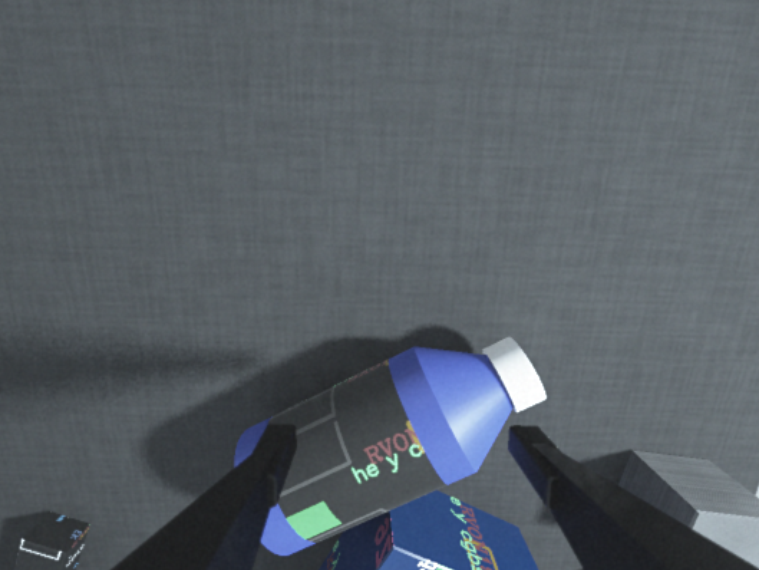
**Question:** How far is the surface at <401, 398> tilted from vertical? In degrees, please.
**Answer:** 39°

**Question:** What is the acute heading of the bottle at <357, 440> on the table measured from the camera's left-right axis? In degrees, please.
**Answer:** 28°

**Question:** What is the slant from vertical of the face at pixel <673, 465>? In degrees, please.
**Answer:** 0°

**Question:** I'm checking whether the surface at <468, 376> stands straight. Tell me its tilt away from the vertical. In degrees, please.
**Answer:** 32°

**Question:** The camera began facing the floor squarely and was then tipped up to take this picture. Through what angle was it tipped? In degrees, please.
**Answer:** 13°

